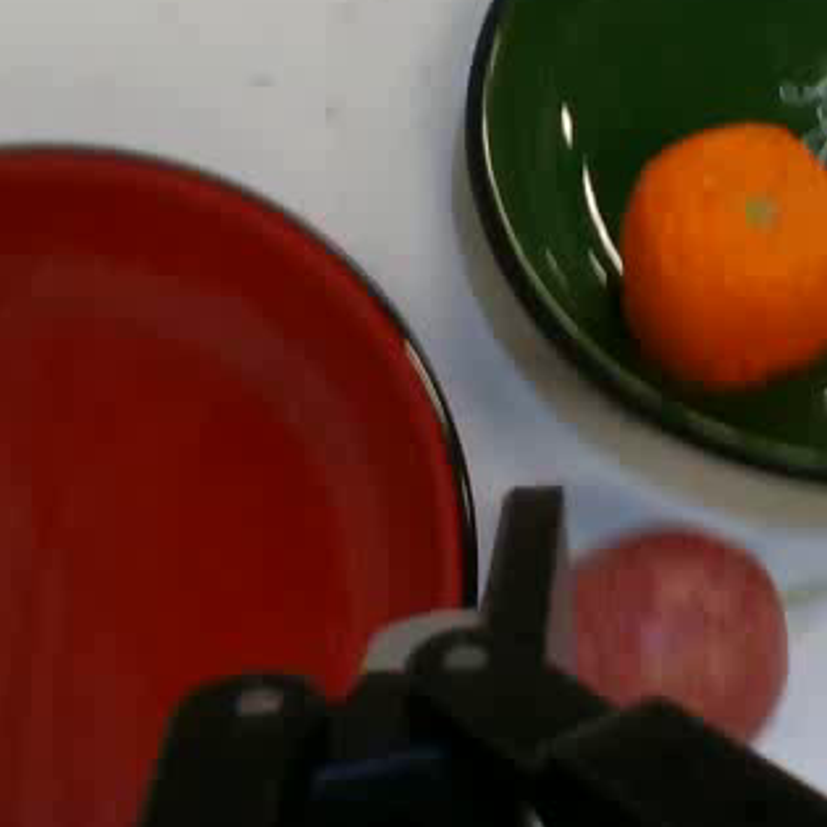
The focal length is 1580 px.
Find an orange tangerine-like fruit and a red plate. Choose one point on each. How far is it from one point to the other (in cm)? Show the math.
Orange tangerine-like fruit: pixel (739, 255), depth: about 40.2 cm
Red plate: pixel (122, 452), depth: about 42.3 cm
Offset in the image plane: about 17.0 cm
Depth offset = 42.3 - 40.2 = 2.1 cm
Straight-line distance = sqrt(offset in the image plane^2 + depth offset^2) = sqrt(17.0^2 + 2.1^2) = 17.1 cm
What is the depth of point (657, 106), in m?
0.476
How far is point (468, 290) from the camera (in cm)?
45.2
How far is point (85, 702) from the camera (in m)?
0.394
